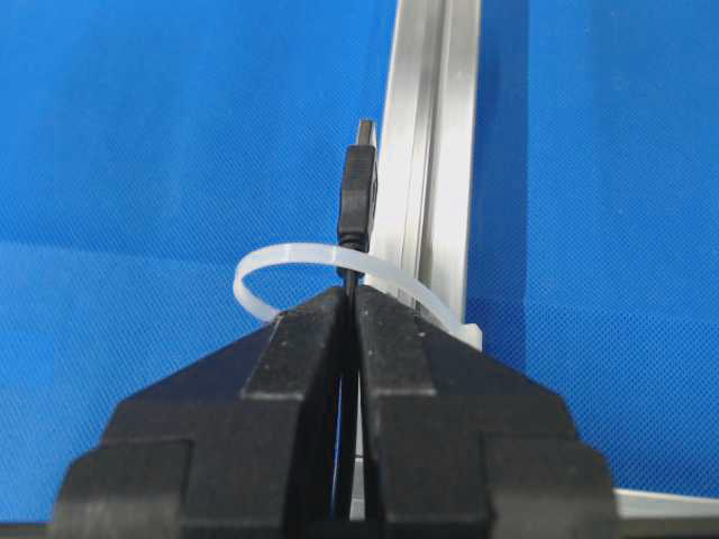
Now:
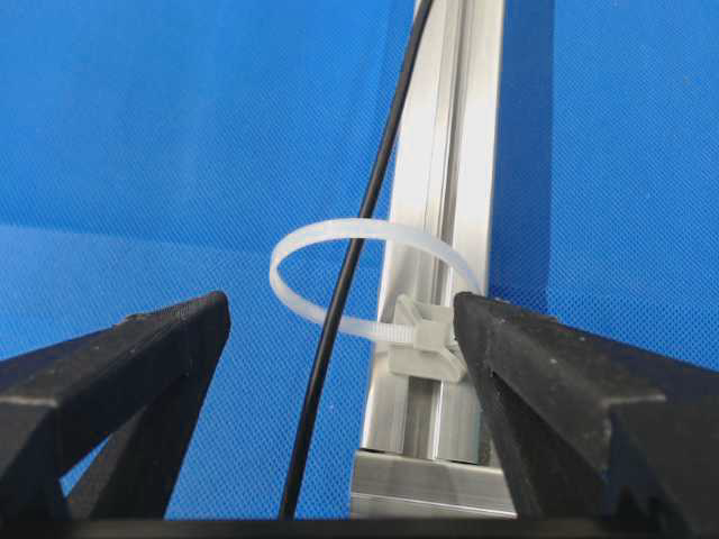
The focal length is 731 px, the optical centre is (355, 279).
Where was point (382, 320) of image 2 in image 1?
hidden
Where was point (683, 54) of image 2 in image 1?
[652, 76]
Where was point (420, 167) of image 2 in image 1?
[400, 184]
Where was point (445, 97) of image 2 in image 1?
[424, 116]
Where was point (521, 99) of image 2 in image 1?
[498, 119]
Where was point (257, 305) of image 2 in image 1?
[242, 319]
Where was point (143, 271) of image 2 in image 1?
[129, 286]
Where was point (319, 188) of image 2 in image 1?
[303, 205]
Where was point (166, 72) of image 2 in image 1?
[153, 93]
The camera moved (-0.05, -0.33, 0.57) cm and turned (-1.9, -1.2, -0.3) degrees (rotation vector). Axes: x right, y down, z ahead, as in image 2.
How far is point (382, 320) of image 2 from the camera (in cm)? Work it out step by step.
Match in image 1: hidden, so can't triangulate
Depth by eye: about 18.8 cm
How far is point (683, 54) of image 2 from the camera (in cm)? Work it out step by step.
Match in image 1: (652, 76)
Lens distortion: small
Without the rotation = (652, 76) rotated by (1.9, 1.2, 0.3) degrees = (674, 49)
Disparity in x = 674 - 683 = -9 px, too small to triangulate
Depth by eye: about 26.3 cm
